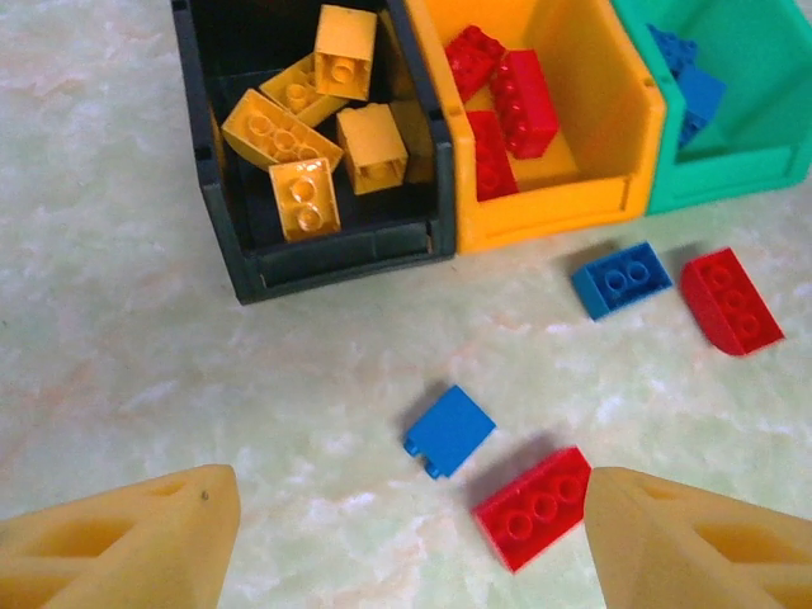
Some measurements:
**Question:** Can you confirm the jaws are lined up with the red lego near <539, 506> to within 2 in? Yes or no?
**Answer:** No.

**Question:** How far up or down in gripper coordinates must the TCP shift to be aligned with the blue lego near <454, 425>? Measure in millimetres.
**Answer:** Down by 112 mm.

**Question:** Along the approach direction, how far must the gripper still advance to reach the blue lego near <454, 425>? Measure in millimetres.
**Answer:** 130 mm.

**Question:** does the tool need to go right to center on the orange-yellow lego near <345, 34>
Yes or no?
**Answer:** No.

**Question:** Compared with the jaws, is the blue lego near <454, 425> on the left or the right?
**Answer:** Right.

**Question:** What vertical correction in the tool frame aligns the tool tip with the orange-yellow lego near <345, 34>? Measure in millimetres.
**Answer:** Up by 69 mm.

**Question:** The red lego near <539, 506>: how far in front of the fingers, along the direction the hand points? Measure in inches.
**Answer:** 4 in.

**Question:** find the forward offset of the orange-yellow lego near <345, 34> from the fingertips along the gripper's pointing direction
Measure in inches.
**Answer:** 10 in.

